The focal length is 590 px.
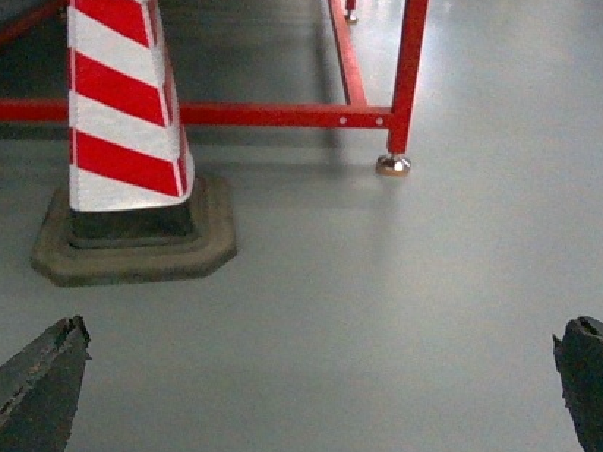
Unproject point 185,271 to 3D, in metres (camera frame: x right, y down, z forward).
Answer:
(-0.201, 0.077, 0.995)

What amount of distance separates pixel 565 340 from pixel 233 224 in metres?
1.01

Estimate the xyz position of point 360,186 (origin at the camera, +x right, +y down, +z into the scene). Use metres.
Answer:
(0.127, -0.088, 1.289)

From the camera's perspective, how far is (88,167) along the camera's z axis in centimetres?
95.1

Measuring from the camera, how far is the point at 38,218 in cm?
113.4

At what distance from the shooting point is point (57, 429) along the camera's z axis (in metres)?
0.09

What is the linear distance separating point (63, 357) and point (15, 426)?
15 mm

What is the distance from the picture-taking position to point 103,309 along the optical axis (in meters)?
0.92

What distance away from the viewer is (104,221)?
997 millimetres

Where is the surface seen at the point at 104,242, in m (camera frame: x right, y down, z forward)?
(-0.348, 0.028, 1.010)

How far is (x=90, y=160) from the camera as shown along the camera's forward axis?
0.95 m

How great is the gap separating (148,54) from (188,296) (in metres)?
0.40

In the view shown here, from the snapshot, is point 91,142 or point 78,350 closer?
point 78,350

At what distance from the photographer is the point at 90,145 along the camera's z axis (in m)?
0.94

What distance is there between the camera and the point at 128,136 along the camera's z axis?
3.087 feet

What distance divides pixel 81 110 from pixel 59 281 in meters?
0.29

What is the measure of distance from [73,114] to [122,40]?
14.5cm

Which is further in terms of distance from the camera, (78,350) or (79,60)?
(79,60)

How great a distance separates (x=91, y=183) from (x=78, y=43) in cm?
23.3

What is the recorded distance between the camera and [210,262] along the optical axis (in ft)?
3.31
